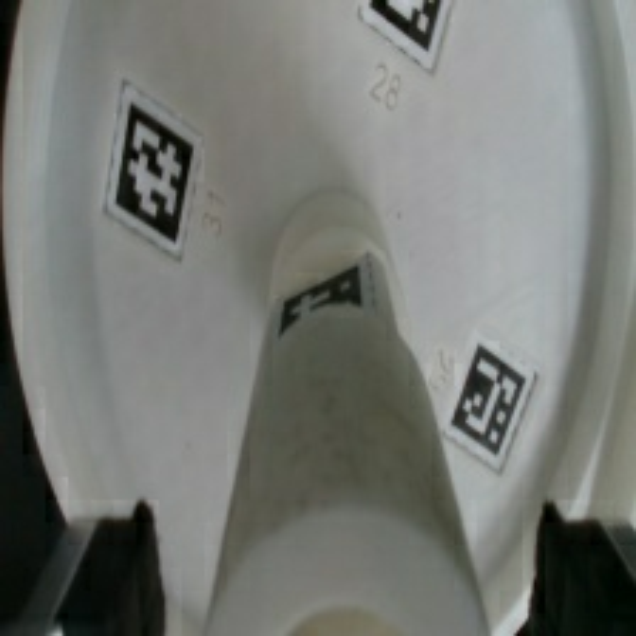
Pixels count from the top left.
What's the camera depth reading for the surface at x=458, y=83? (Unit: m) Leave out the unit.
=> 0.140
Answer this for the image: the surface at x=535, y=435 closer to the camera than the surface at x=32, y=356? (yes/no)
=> No
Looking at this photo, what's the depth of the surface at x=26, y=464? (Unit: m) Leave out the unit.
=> 0.165
